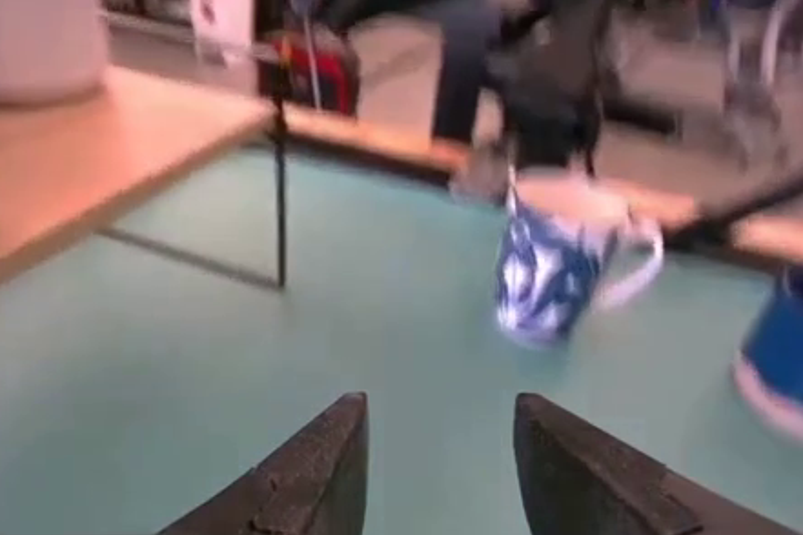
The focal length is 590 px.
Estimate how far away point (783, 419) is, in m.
0.403
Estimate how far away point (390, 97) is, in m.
3.312
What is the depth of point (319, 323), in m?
0.445
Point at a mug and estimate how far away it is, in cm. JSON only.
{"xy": [569, 228], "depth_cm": 39.4}
